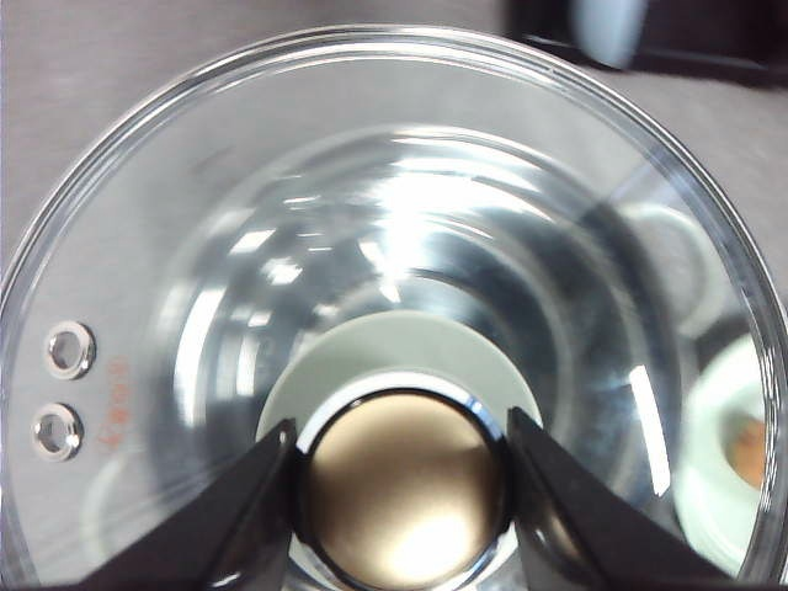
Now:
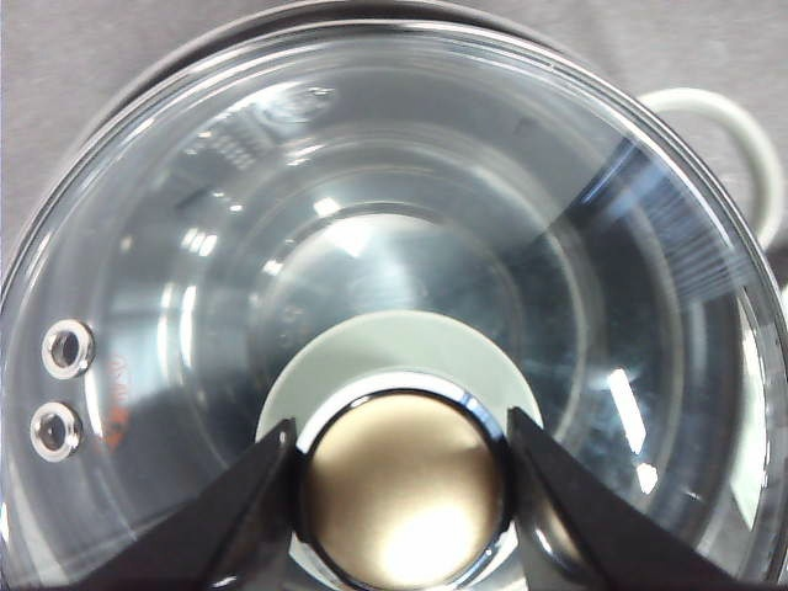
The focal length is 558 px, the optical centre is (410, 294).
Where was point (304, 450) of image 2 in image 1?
moved
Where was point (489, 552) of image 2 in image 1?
moved
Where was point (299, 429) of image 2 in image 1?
moved
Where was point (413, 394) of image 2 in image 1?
moved
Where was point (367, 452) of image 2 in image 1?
moved
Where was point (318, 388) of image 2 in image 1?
moved
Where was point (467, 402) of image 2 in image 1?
moved
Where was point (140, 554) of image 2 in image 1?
on the gripper
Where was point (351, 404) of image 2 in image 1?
moved
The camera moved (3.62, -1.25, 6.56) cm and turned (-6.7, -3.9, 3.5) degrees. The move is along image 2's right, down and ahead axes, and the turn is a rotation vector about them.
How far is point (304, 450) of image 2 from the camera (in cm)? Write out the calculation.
In image 1: it moved, so can't triangulate
Depth by eye ~ 11.3 cm
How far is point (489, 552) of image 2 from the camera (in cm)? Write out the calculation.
In image 1: it moved, so can't triangulate
Depth by eye ~ 11.0 cm
